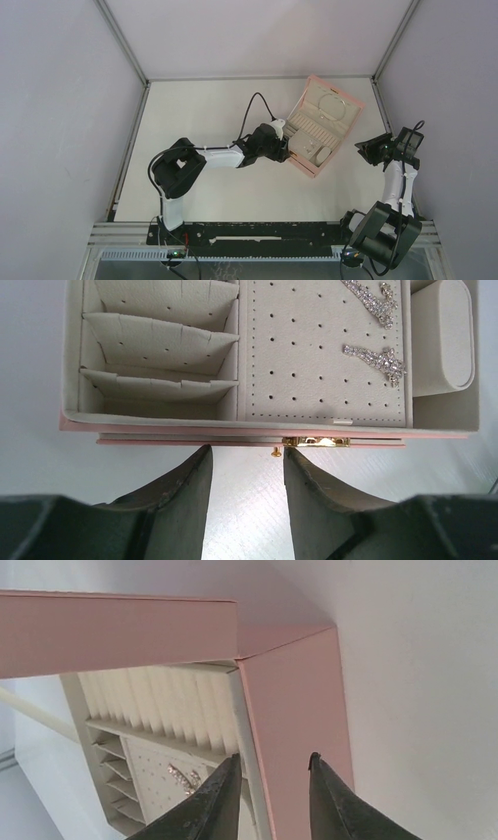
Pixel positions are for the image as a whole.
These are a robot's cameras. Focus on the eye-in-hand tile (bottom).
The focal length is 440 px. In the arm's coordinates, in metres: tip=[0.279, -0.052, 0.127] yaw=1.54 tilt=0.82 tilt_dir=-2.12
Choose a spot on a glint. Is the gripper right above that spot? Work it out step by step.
Glint: at (185, 777)
Where the gripper would land: (435, 660)
Offset right in the image ≈ -0.124 m
Offset up in the image ≈ -0.098 m
Image right, in the arm's axes = (cos(yaw), sin(yaw)) = (cos(1.54), sin(1.54)) = (0.031, 1.000)
Image up, in the arm's axes = (-sin(yaw), cos(yaw)) = (-1.000, 0.031)
Move = offset right · image right + offset up · image up = -0.124 · (0.031, 1.000) + (-0.098) · (-1.000, 0.031) = (0.094, -0.127) m
Target = tip + move = (0.279, -0.052) + (0.094, -0.127) = (0.373, -0.179) m
Length of the move = √(0.094² + (-0.127)²) = 0.158 m
Lined up (within 0.02 m)? 0.158 ≥ 0.02, so no
